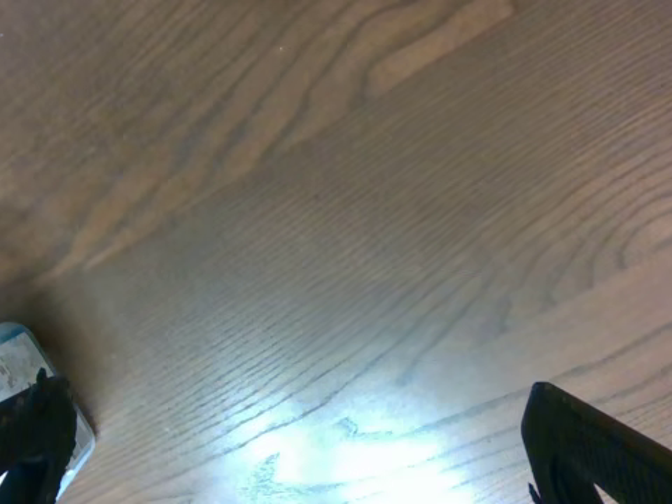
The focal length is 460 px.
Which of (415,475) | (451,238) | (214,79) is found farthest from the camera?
(415,475)

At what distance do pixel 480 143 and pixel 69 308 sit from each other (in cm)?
29.8

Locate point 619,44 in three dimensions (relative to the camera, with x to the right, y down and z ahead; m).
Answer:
(0.175, -0.129, 0.294)

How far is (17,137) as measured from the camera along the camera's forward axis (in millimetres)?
282

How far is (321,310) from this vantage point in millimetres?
309

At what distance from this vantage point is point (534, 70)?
0.293 metres

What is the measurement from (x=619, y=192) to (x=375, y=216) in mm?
158

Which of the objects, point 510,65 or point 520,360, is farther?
point 520,360

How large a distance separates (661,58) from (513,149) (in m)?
0.104

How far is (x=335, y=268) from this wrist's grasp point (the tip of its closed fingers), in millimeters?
212

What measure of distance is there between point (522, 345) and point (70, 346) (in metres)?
0.313

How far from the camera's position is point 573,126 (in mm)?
300

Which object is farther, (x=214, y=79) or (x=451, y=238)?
(x=451, y=238)

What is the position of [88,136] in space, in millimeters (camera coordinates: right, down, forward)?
(-163, -76, 284)

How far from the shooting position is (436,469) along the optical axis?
1.083ft

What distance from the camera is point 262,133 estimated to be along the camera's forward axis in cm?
29.0

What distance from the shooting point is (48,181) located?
287 millimetres

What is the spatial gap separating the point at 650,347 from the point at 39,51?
0.450 m

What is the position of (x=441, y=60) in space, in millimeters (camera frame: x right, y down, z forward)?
(65, -120, 290)

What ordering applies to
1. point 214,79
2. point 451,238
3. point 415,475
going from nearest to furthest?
point 214,79
point 451,238
point 415,475

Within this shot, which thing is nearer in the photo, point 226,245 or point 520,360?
point 226,245

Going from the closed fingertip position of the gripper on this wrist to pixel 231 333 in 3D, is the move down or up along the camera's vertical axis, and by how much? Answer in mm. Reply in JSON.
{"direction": "down", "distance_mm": 22}

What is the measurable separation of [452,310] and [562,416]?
0.230m

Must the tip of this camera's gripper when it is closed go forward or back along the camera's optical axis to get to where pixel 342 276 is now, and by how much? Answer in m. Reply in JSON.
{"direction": "forward", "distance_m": 0.212}

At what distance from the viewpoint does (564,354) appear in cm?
32.2

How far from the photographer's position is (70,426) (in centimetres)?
9.0

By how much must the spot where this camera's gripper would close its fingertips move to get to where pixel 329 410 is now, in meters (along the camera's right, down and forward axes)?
(0.003, 0.077, 0.225)
